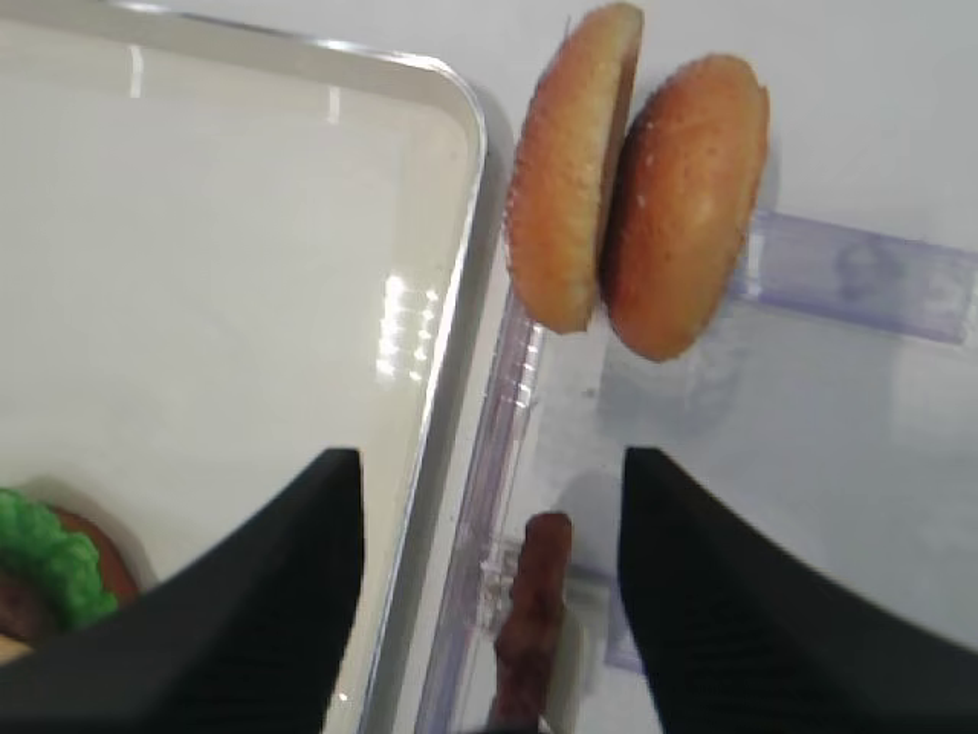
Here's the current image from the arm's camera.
**Question:** How do I get my jaws over to the white tray near [239, 205]? Need all three directions. No need to be exact. Use a full sentence.
**Answer:** To touch the white tray near [239, 205], the robot must shift its gripper 104 mm to the left, 7 mm up and 206 mm forward.

